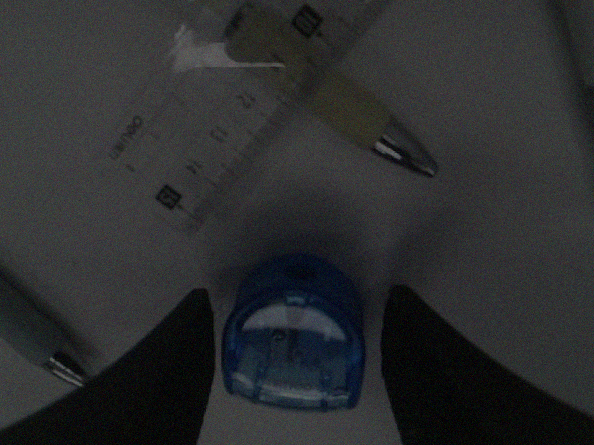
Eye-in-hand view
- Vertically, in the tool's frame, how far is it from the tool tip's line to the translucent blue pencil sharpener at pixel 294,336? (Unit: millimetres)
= down: 3
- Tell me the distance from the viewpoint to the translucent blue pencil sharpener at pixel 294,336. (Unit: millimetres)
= 113
